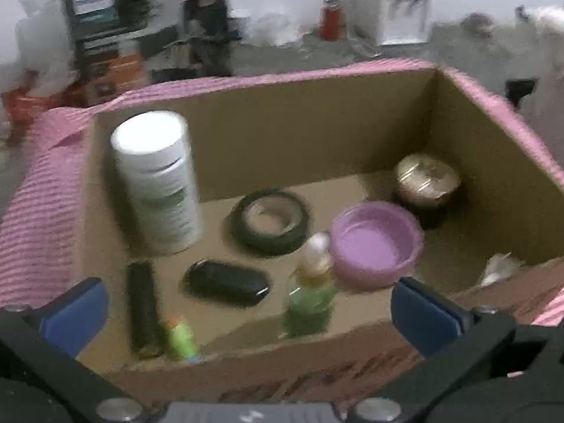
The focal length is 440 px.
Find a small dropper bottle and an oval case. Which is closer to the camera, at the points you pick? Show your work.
Small dropper bottle: pixel (311, 290), depth ~ 24.6 cm
Oval case: pixel (227, 281), depth ~ 30.9 cm
Comparison: 24.6 < 30.9
Closer: small dropper bottle
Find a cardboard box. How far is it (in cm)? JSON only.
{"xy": [540, 190], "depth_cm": 25.5}
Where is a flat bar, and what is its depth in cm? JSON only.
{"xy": [143, 316], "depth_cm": 28.4}
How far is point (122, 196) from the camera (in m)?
0.334
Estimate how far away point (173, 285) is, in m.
0.324
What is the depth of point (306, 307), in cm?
25.3
